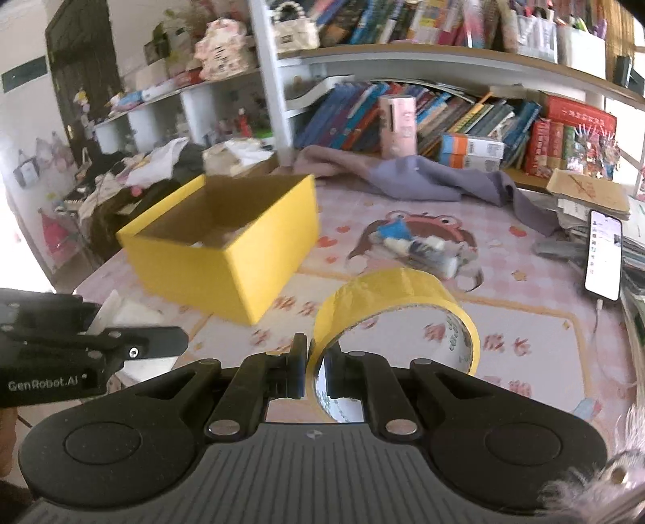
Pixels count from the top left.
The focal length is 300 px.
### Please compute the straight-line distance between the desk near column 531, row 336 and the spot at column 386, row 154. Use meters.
0.511

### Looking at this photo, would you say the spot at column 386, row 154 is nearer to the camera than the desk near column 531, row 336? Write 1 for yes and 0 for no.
0

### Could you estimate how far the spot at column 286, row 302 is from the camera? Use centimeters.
40.1

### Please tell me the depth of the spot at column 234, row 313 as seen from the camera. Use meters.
0.370

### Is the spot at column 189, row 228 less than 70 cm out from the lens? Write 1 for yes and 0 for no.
1

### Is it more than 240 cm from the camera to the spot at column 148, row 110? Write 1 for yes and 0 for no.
0

